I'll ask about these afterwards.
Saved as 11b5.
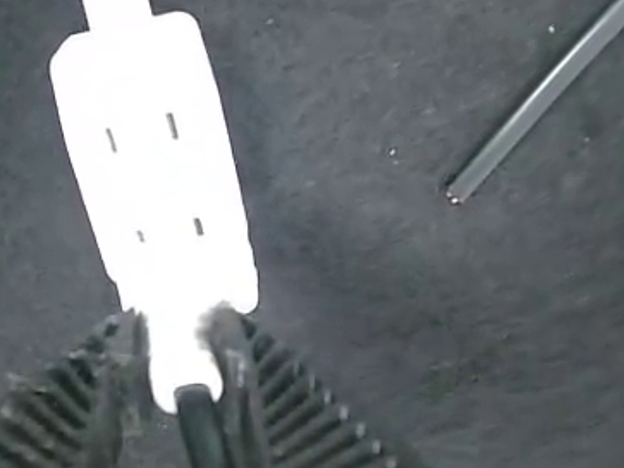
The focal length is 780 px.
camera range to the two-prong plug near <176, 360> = 126 millimeters
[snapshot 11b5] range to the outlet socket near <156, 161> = 142 millimeters
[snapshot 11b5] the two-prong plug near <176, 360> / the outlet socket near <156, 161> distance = 39 millimeters
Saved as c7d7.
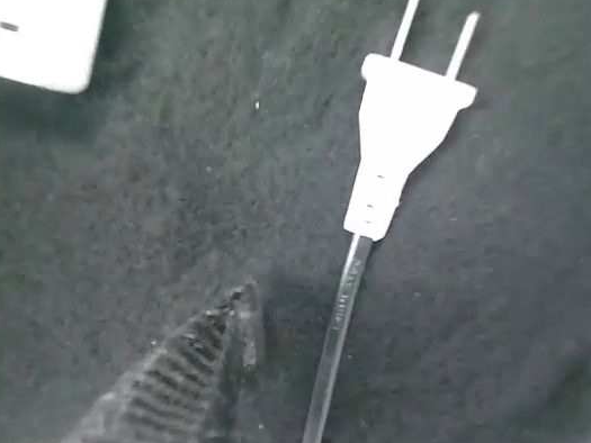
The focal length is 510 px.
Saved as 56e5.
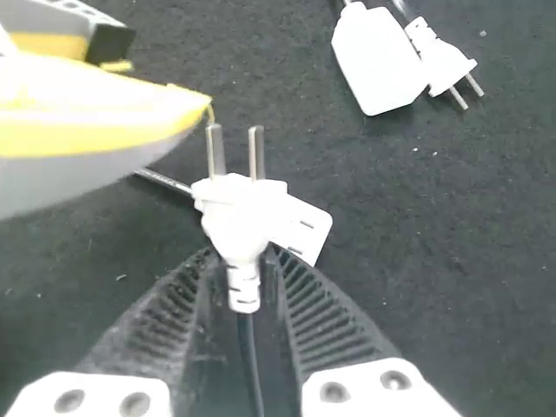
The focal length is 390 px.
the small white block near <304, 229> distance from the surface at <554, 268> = 122 millimeters
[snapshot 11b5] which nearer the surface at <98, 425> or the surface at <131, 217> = the surface at <98, 425>
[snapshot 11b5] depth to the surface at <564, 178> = 175 millimeters
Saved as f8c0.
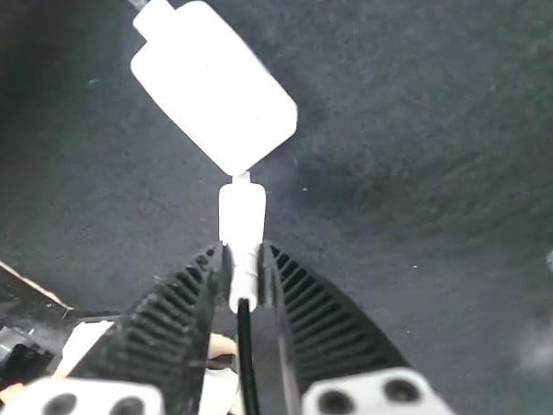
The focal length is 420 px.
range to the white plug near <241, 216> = 132 millimeters
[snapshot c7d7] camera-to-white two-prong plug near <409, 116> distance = 119 millimeters
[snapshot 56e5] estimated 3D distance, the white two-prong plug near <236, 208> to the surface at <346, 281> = 82 millimeters
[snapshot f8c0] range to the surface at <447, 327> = 201 millimeters
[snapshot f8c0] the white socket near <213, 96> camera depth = 123 millimeters
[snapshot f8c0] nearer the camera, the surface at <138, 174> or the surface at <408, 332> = the surface at <138, 174>
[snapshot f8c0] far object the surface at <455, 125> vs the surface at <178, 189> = the surface at <178, 189>
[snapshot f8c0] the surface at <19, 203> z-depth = 179 millimeters
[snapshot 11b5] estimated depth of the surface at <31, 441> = 96 millimeters
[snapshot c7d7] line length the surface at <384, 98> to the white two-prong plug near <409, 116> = 7 millimeters
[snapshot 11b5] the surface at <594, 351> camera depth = 194 millimeters
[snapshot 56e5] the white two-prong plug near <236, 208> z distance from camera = 111 millimeters
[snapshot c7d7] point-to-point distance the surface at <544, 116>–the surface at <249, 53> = 71 millimeters
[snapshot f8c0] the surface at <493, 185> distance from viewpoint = 155 millimeters
